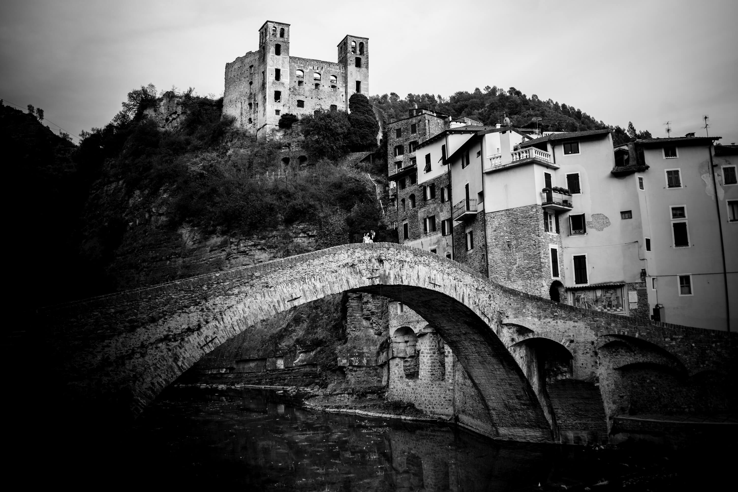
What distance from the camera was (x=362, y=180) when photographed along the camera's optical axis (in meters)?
49.4

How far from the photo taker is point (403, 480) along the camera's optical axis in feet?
61.0

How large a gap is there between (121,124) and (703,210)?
67724mm

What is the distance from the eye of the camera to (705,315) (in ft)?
86.3

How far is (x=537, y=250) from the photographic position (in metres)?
27.4

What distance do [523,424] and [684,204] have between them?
14983 millimetres

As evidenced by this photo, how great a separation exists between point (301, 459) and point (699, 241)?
2217 cm

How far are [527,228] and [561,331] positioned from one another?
27.4 feet

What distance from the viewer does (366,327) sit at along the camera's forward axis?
1401 inches

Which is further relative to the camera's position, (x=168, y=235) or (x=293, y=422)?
(x=168, y=235)

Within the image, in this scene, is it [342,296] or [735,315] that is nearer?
[735,315]

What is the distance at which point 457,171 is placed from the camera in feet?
110

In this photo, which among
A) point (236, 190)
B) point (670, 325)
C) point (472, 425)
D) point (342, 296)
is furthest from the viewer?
point (236, 190)

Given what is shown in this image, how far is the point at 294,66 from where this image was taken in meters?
61.8

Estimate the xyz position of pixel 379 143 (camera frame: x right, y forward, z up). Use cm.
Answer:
(116, 5762, 1114)

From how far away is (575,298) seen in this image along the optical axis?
94.0 feet

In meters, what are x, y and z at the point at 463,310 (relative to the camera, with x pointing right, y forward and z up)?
(3.42, 19.34, -2.33)

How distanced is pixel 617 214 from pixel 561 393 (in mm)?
11888

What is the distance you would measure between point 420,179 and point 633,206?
1434 centimetres

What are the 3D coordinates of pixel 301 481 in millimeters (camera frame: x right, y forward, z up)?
(-2283, 18062, -7975)

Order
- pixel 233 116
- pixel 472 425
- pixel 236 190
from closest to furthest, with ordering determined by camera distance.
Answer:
pixel 472 425
pixel 236 190
pixel 233 116

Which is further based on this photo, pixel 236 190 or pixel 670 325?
pixel 236 190

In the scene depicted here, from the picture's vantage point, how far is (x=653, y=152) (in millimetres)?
28453
